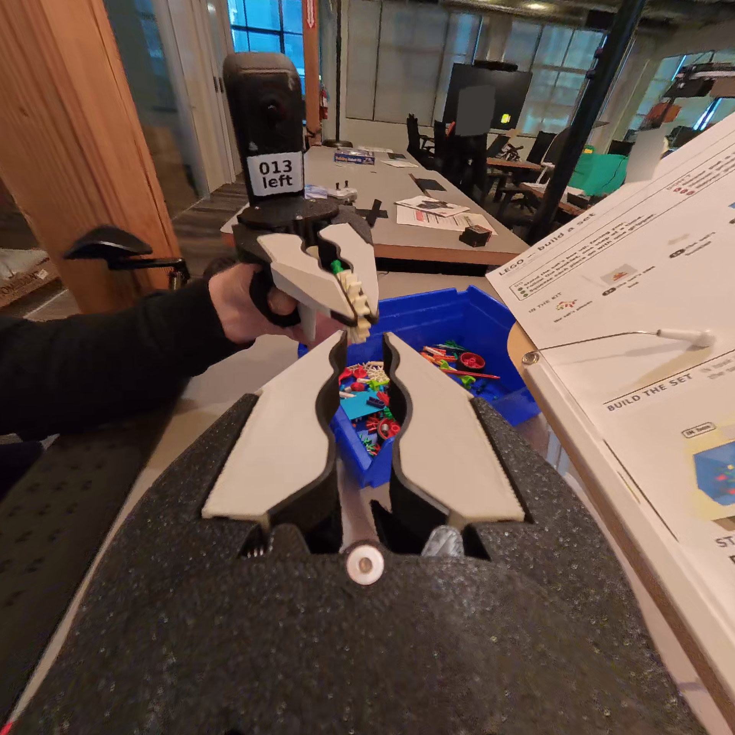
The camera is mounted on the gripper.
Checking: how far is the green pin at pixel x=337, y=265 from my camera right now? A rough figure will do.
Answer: 7 in
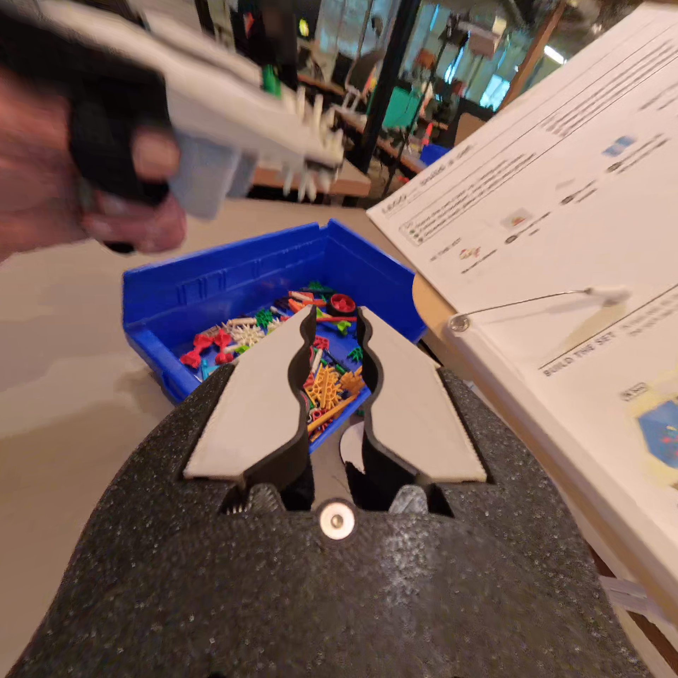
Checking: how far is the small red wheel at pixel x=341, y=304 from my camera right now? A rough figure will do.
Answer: 17 in
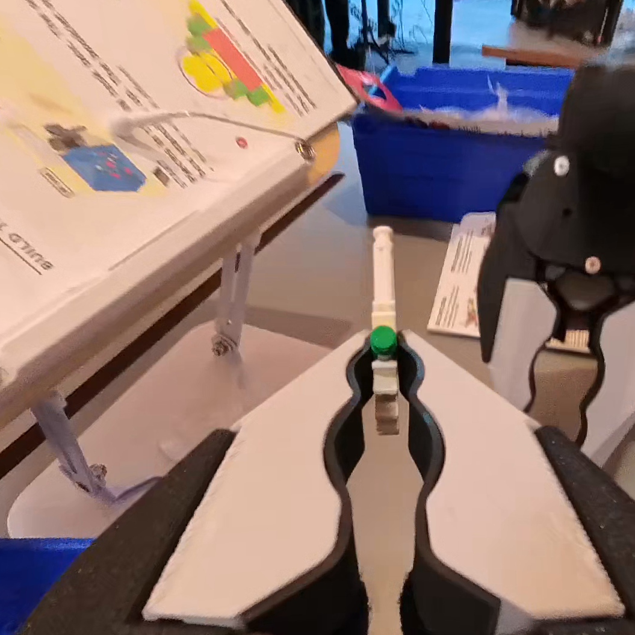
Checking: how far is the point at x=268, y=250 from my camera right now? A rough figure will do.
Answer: 22 in
